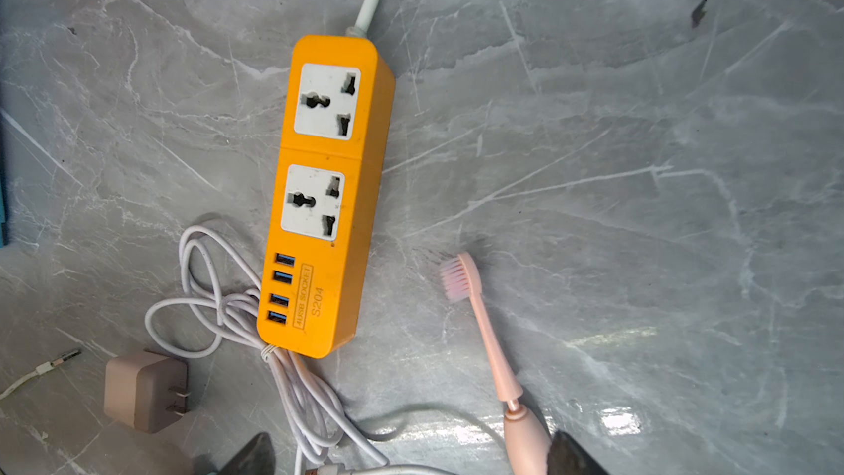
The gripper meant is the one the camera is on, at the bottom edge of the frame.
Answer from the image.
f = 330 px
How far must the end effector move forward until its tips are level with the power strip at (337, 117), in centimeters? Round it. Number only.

12

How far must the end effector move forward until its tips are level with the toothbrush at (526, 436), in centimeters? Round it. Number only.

5

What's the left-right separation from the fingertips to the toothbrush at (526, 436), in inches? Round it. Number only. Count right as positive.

2

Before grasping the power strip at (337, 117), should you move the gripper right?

No.

